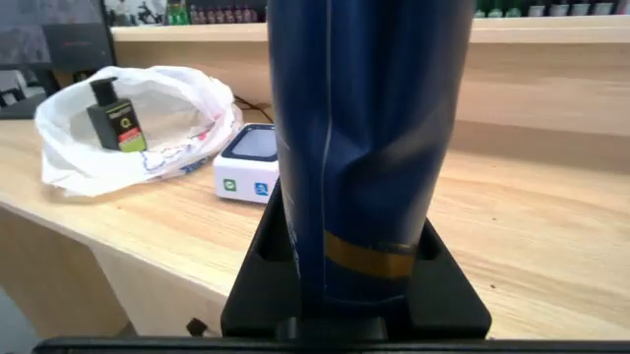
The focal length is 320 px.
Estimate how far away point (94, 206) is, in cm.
45.6
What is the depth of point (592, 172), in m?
0.42
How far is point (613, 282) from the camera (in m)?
0.29
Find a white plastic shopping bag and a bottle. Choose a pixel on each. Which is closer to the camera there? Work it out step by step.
White plastic shopping bag: at (189, 114), depth: about 67.5 cm
Bottle: at (112, 113), depth: about 53.3 cm
Compare the depths: 53.3 < 67.5
Answer: bottle
